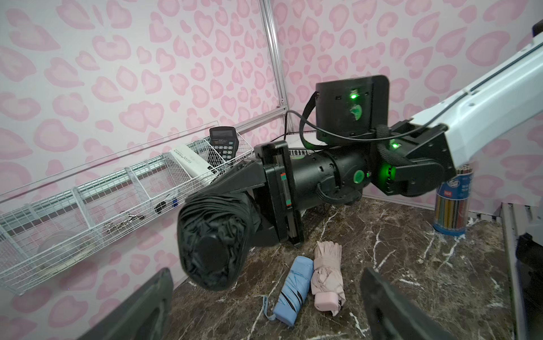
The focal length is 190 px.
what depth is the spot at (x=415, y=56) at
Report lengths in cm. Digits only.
57.3
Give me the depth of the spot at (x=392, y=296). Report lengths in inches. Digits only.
2.9
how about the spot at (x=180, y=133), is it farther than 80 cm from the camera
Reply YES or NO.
NO
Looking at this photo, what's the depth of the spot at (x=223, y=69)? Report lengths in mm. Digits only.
722
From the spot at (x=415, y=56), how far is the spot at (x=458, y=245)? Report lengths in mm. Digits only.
512
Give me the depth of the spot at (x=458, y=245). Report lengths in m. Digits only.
0.492
